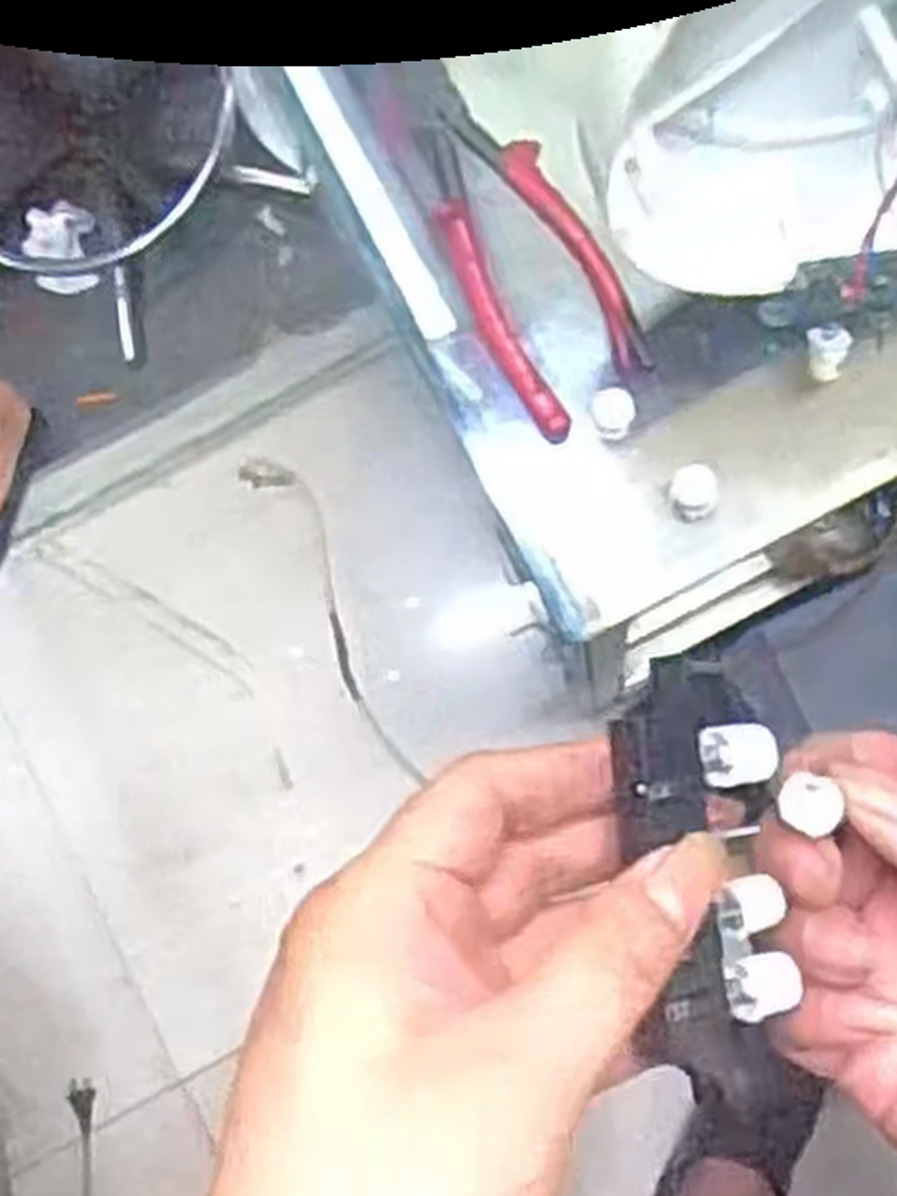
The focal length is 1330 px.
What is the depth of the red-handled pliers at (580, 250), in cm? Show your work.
Opposite edges: (454, 101), (630, 379)
Actual span across the line of sight ≈ 11.3 cm
Span in the image = √((630 − 454)² + (379 − 101)²) = 329 px
Distance = focal length × actual span / span in the image = 1330 × 11.3 / 329 = 45.7 cm
